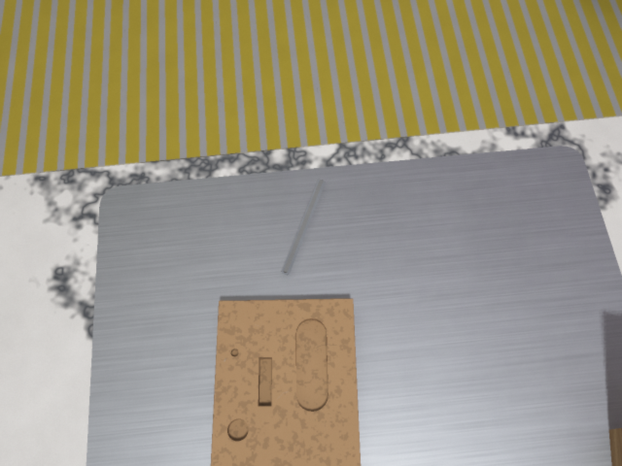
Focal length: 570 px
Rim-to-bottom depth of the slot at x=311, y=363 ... 0.4 cm
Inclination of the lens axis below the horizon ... 67 degrees
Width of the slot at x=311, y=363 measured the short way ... 1.9 cm
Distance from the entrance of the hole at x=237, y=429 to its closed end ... 0.5 cm
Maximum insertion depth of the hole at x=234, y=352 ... 0.4 cm
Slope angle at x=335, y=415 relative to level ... 0 degrees
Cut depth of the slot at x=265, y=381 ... 0.7 cm
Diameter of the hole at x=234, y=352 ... 0.5 cm
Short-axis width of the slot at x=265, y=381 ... 0.8 cm
